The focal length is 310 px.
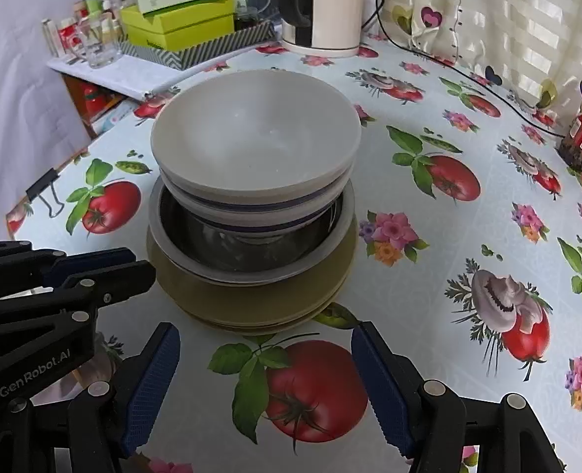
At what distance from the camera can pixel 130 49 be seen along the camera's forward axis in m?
0.495

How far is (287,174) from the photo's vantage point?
13.5 cm

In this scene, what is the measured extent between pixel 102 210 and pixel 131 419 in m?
0.253

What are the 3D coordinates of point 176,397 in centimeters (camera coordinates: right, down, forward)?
(-7.2, 10.3, 16.6)

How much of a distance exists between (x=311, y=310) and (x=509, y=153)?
363mm

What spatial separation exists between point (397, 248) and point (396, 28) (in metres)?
0.539

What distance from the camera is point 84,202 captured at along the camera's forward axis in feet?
0.860

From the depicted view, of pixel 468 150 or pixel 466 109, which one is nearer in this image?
pixel 468 150

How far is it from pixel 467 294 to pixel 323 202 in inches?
6.20

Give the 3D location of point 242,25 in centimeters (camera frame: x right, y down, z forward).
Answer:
(-8.6, -41.9, 49.4)

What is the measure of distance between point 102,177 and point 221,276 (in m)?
0.231

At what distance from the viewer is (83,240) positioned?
0.234m

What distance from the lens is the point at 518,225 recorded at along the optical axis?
0.255 meters

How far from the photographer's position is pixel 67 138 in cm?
85.9

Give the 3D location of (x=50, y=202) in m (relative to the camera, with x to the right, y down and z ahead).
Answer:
(-0.270, -0.042, 0.264)

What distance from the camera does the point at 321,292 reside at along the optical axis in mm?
181

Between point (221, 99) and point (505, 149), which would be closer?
point (221, 99)

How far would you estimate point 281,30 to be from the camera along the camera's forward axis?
0.540m

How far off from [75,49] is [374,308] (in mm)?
948

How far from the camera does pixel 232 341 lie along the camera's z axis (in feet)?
0.626

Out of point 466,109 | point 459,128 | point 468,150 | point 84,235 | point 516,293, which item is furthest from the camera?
point 466,109

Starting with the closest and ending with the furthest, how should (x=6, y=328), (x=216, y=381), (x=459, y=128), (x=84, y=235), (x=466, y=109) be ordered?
(x=6, y=328), (x=216, y=381), (x=84, y=235), (x=459, y=128), (x=466, y=109)

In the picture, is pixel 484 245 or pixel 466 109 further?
pixel 466 109
